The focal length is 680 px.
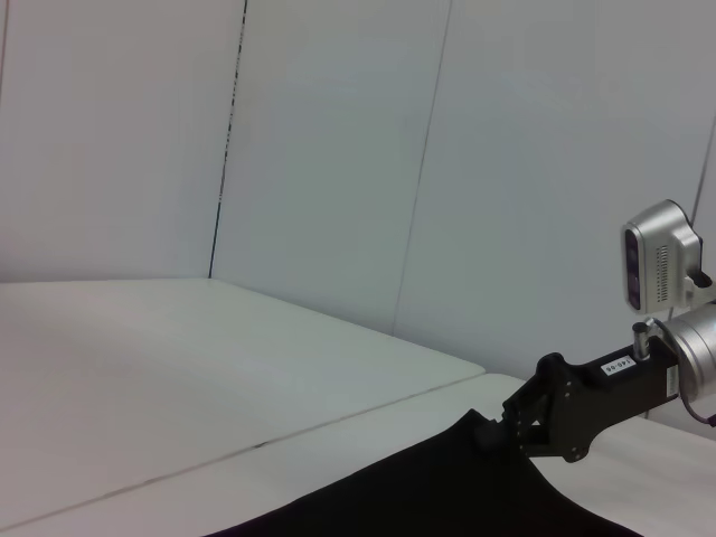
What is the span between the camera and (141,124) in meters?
1.039

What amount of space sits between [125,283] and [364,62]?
492 millimetres

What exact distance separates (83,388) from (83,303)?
31.0 centimetres

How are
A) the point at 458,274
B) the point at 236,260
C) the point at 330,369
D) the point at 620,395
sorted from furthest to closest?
1. the point at 236,260
2. the point at 458,274
3. the point at 330,369
4. the point at 620,395

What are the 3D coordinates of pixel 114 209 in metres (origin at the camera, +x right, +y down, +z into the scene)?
(-0.357, -0.096, 1.039)

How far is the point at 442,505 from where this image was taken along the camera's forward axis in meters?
0.467

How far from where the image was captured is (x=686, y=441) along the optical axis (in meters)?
0.774

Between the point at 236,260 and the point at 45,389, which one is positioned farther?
the point at 236,260

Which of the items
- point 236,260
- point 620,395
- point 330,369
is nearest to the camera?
point 620,395

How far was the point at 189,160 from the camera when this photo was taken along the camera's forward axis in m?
1.115

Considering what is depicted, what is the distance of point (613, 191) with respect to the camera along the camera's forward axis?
85.1 cm

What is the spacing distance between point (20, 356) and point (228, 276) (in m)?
0.533

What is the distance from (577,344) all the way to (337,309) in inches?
14.54

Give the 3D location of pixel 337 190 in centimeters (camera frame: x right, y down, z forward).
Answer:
(-2.0, -12.8, 106.0)

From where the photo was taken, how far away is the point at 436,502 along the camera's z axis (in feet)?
1.537

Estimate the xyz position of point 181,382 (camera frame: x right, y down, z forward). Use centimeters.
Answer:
(-16.5, 10.7, 67.1)

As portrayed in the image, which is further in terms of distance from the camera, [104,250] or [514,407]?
[104,250]

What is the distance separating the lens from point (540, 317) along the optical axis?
0.908 m

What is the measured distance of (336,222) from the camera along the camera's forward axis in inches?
41.95

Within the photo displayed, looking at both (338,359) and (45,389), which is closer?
(45,389)

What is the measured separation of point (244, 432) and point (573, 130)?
569 mm

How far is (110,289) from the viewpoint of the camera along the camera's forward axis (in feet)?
3.268

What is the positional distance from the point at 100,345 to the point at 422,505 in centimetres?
43.0
